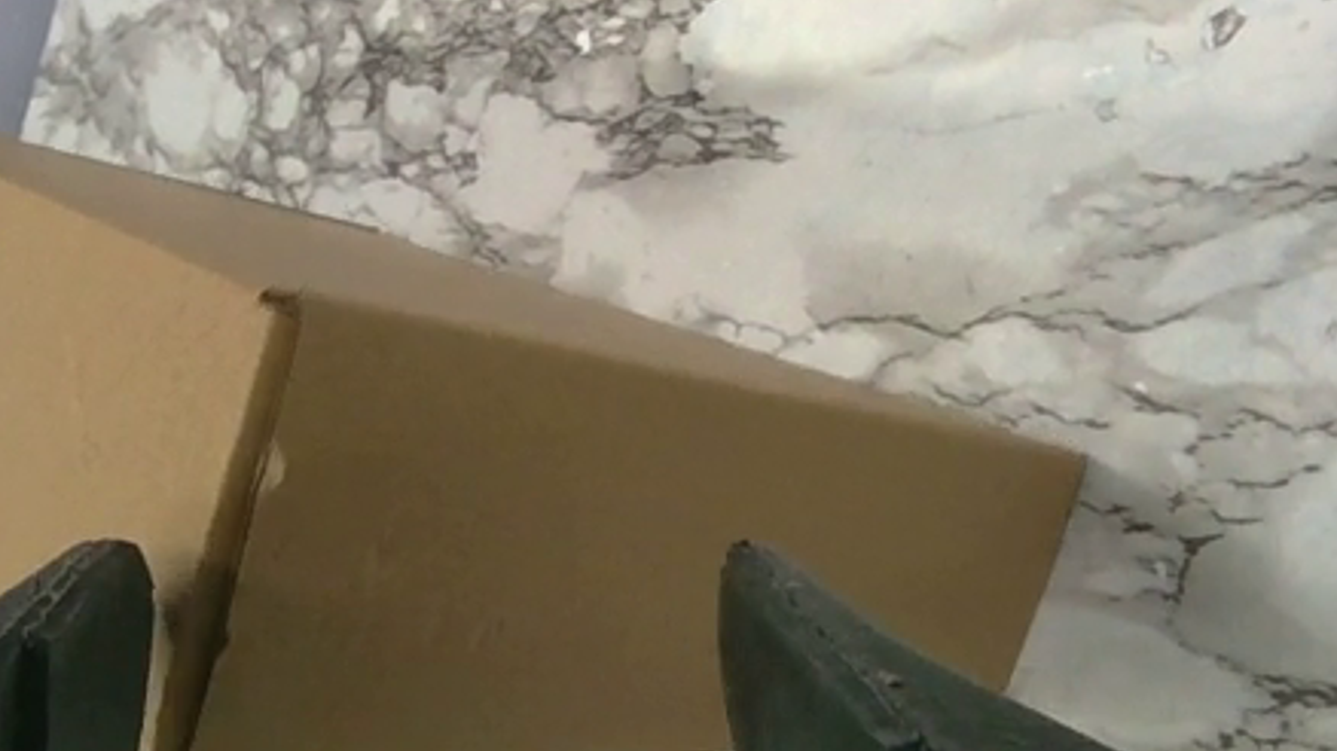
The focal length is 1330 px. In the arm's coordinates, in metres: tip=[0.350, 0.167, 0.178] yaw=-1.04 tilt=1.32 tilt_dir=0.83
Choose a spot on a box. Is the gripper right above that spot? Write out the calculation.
Box: pixel (438, 468)
Spot straight below the gripper: (1103, 670)
Gap right in the picture ≈ -0.003 m
Gap up in the picture ≈ 0.013 m
Picture right, in the arm's axes = (cos(yaw), sin(yaw)) = (cos(-1.04), sin(-1.04)) = (0.506, -0.862)
Picture up, in the arm's axes = (-sin(yaw), cos(yaw)) = (0.862, 0.506)
Move = gap right × picture right + gap up × picture up = -0.003 × (0.506, -0.862) + 0.013 × (0.862, 0.506) = (0.010, 0.009) m
Target = tip + move = (0.350, 0.167) + (0.010, 0.009) = (0.360, 0.176) m
Length of the move = √(0.010² + 0.009²) = 0.013 m
Lined up (within 0.02 m)? 0.013 < 0.02, so yes
